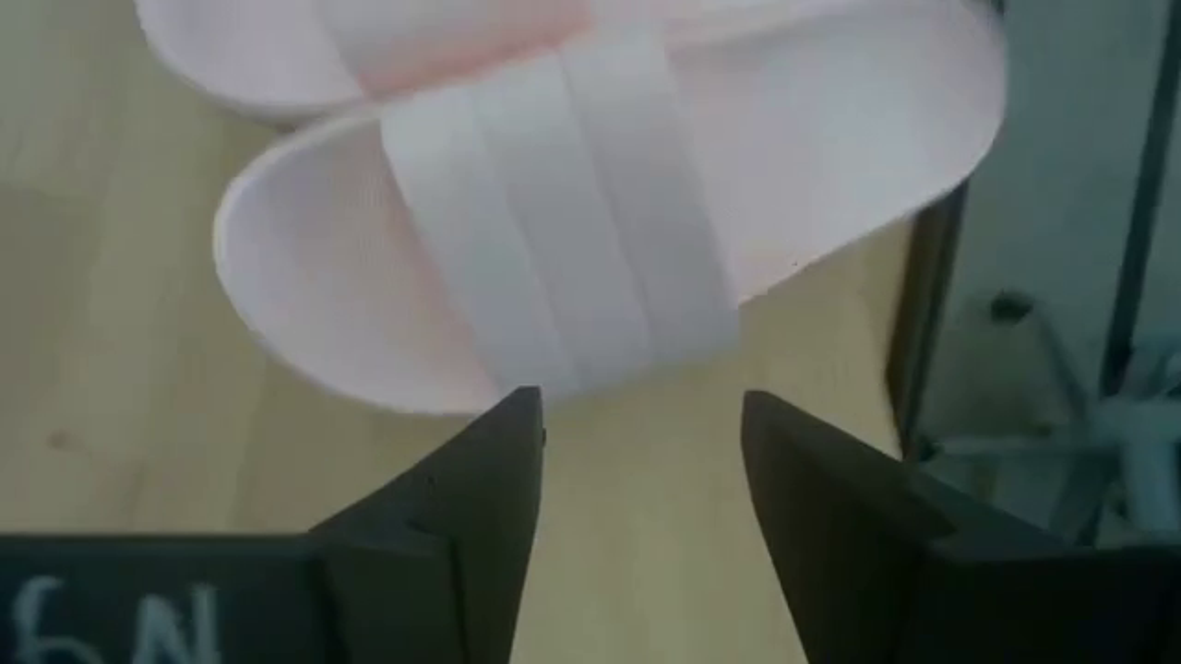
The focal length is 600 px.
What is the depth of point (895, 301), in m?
0.40
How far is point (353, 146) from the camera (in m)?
0.17
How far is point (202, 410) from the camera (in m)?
0.32
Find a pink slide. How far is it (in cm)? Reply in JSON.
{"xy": [513, 231], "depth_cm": 15.0}
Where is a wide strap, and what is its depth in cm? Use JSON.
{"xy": [584, 275], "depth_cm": 15.6}
